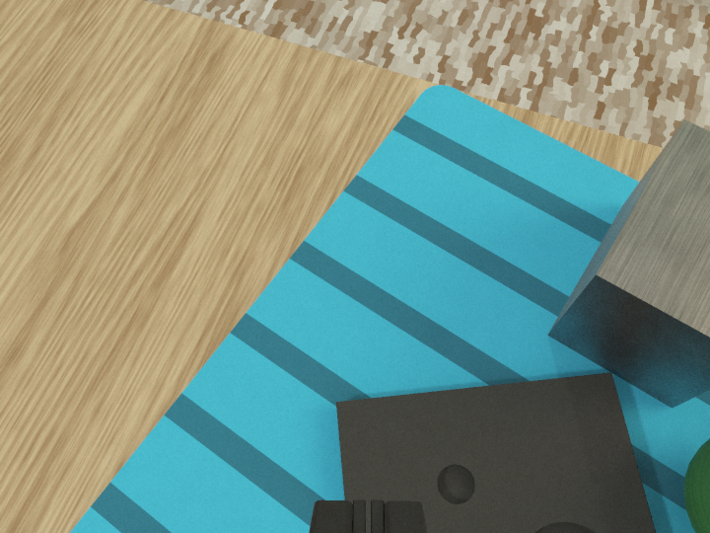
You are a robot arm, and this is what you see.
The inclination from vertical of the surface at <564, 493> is 90°.
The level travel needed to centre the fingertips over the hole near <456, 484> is 1.9 inches.
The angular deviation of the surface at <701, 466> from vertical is 10°.
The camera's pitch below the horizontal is 66°.
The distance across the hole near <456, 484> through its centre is 0.7 inches.
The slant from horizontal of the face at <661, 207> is 0°.
